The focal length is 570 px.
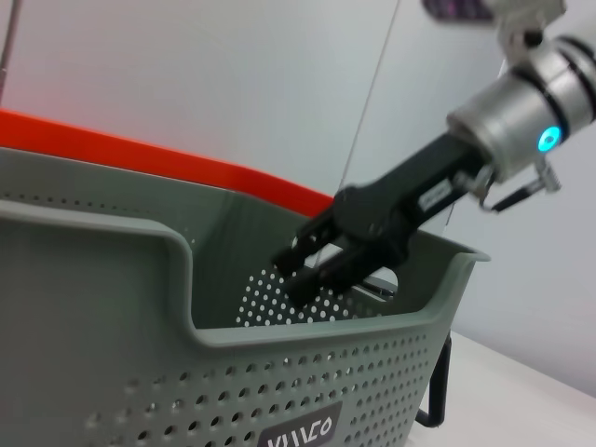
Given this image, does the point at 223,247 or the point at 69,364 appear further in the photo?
the point at 223,247

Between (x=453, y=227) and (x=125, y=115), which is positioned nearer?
(x=125, y=115)

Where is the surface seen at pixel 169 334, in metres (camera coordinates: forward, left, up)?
(0.179, 0.038, -0.034)

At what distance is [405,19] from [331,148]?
7.16 inches

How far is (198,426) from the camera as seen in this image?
207 millimetres

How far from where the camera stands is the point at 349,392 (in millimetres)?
279

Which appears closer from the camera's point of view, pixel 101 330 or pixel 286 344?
pixel 101 330

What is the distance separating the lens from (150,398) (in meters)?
0.19

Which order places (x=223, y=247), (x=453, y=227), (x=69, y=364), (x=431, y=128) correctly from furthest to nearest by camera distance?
(x=453, y=227)
(x=431, y=128)
(x=223, y=247)
(x=69, y=364)

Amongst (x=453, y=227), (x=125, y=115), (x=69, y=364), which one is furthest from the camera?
(x=453, y=227)

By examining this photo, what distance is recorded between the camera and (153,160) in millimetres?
450

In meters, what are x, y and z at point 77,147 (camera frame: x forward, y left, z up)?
(0.404, 0.151, 0.056)

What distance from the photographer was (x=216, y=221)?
1.672ft

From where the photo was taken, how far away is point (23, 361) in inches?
6.00

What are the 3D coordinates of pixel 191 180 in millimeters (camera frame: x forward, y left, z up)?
(482, 85, 40)

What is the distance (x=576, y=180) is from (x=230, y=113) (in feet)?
2.06

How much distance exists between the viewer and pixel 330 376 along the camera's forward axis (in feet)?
0.85

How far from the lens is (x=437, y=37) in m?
0.75

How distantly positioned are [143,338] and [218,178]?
335 millimetres

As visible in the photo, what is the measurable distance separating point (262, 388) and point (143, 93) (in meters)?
0.30

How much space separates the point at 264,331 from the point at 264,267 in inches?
11.66

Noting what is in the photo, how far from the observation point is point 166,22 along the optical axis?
44.0 cm

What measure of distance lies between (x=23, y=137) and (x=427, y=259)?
28.9cm
